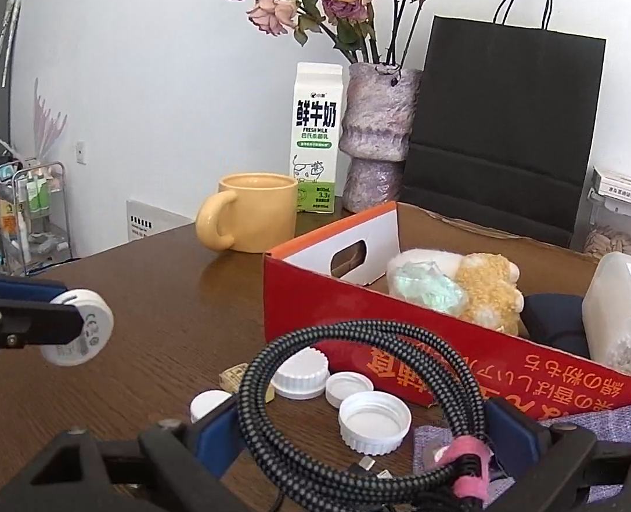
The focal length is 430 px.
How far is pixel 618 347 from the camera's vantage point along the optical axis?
0.217m

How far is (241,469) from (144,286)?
249mm

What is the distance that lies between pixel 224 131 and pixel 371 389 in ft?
2.793

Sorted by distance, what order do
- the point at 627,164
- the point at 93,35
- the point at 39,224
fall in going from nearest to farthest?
the point at 627,164
the point at 93,35
the point at 39,224

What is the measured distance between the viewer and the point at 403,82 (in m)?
0.589

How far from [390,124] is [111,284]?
43.8 cm

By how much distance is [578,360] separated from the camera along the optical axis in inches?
7.53

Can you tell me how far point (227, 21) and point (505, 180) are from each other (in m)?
0.752

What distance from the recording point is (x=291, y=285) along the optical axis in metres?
0.286

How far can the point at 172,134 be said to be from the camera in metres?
1.103

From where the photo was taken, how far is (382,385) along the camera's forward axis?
10.59 inches

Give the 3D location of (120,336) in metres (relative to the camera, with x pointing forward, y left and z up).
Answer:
(0.318, 0.158, -0.060)

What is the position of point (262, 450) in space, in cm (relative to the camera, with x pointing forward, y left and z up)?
(10.9, 1.6, -5.3)

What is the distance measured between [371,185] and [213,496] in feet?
2.074

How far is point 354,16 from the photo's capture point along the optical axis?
537 millimetres

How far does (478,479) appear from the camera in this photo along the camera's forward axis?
3.94 inches

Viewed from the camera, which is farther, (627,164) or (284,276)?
(627,164)

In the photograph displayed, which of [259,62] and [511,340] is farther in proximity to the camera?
[259,62]

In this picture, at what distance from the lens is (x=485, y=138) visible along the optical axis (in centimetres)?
54.0

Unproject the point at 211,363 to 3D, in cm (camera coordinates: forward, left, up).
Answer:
(29.3, 7.5, -7.4)

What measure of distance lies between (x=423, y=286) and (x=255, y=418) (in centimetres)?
19.8

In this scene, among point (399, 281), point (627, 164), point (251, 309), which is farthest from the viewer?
point (627, 164)

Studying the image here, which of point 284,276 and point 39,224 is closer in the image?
point 284,276
